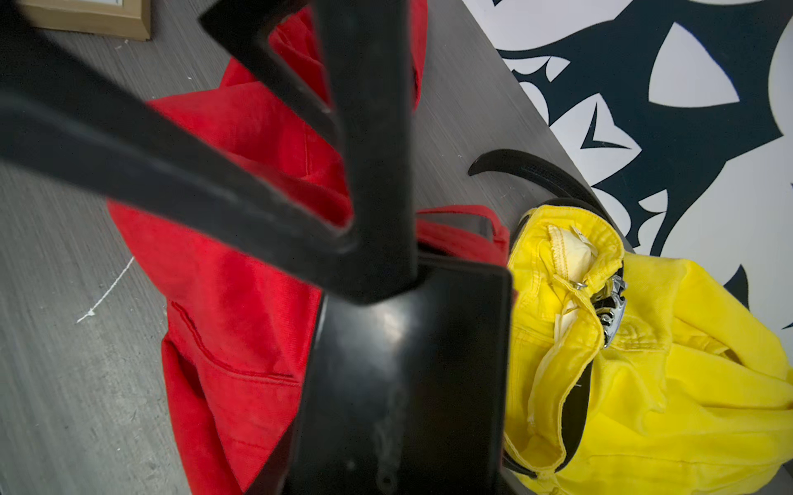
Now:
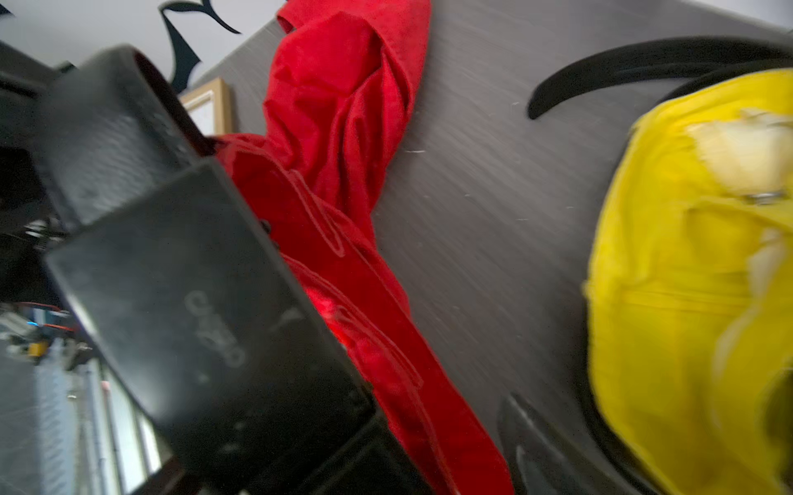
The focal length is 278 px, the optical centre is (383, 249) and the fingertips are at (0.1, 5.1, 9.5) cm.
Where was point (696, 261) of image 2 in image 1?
[536, 311]
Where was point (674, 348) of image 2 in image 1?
[515, 365]
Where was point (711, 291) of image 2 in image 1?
[538, 331]
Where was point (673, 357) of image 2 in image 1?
[515, 370]
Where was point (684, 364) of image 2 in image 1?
[519, 376]
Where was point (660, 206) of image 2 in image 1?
[528, 270]
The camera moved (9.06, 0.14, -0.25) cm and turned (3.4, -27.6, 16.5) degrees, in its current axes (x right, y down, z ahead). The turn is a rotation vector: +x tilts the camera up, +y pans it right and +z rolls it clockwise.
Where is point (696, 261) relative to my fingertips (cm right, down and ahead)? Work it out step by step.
Same point in image 1: (536, 311)
Lens distortion: small
With the camera's turn undone = (536, 311) rotated by (-3.4, 27.6, -16.5) degrees = (833, 269)
Shift in x = 833 − 696 = 137 px
Pixels from centre = 833 − 383 = 450 px
Depth = (focal length × move right − pixels from centre × move ahead) / shift = (278 × 9.06 − 450 × (-0.25)) / 137 = (2518.68 − (-112.5)) / 137 = 2631.18 / 137 = 19.2 cm
Right of the camera = (x − centre x) × depth / focal length = (696 − 383) × 19.2 / 278 = 21.6 cm
Down from the camera = (y − centre y) × depth / focal length = (261 − 249) × 19.2 / 278 = 0.8 cm
From the fingertips = (right, down, depth) − fingertips = (21.6, 0.8, 19.2) − (0.1, 5.1, 9.5) = (21.5, -4.3, 9.7) cm
Between the fingers? no
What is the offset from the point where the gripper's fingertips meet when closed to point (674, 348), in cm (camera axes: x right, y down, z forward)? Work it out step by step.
Same point in image 1: (515, 365)
Lens distortion: small
With the camera's turn undone = (515, 365) rotated by (-3.4, 27.6, -16.5) degrees = (820, 362)
Shift in x = 820 − 674 = 146 px
Pixels from centre = 820 − 383 = 437 px
Depth = (focal length × move right − pixels from centre × move ahead) / shift = (278 × 9.06 − 437 × (-0.25)) / 146 = (2518.68 − (-109.25)) / 146 = 2627.93 / 146 = 18.0 cm
Right of the camera ≈ 19.0 cm
Down from the camera ≈ 6.0 cm
From the fingertips = (right, down, depth) − fingertips = (19.0, 6.0, 18.0) − (0.1, 5.1, 9.5) = (18.9, 0.9, 8.5) cm
Between the fingers? no
